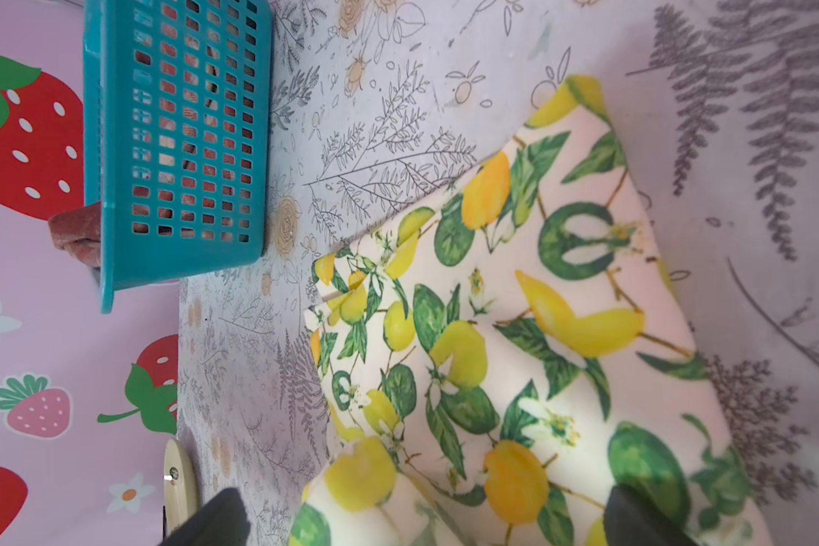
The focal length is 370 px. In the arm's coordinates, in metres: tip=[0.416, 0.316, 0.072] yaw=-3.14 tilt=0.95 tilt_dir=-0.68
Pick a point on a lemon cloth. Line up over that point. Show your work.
Lemon cloth: at (516, 383)
Going straight down, the gripper lands at: (502, 473)
Error right in the picture ≈ 0.008 m
Error up in the picture ≈ 0.027 m
Picture right, in the arm's axes = (cos(yaw), sin(yaw)) = (cos(-3.14), sin(-3.14)) = (-1.000, -0.002)
Picture up, in the arm's axes = (-sin(yaw), cos(yaw)) = (0.002, -1.000)
Move = error right × picture right + error up × picture up = 0.008 × (-1.000, -0.002) + 0.027 × (0.002, -1.000) = (-0.008, -0.027) m
Target = tip + move = (0.416, 0.316) + (-0.008, -0.027) = (0.408, 0.289) m
Distance to move = √((-0.008)² + (-0.027)²) = 0.028 m
Already lined up (within 0.02 m)? 0.028 ≥ 0.02, so no
